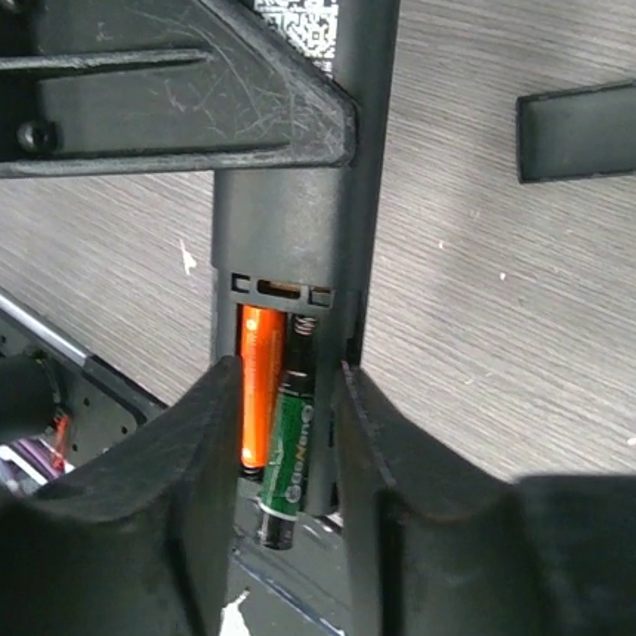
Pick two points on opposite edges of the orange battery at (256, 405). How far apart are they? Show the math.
True size: about 4.1 cm
Endpoints: (251, 472), (264, 310)
Apparent size = sqrt((264 - 251)^2 + (472 - 310)^2) = 163 px
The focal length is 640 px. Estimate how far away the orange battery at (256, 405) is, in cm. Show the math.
Distance from the camera = focal length * true size / apparent size = 640 * 4.1 / 163 = 16.1 cm
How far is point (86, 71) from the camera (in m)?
0.139
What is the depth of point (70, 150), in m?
0.147
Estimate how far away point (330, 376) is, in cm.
15.1
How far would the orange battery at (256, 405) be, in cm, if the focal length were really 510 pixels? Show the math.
Distance from the camera = focal length * true size / apparent size = 510 * 4.1 / 163 = 12.8 cm
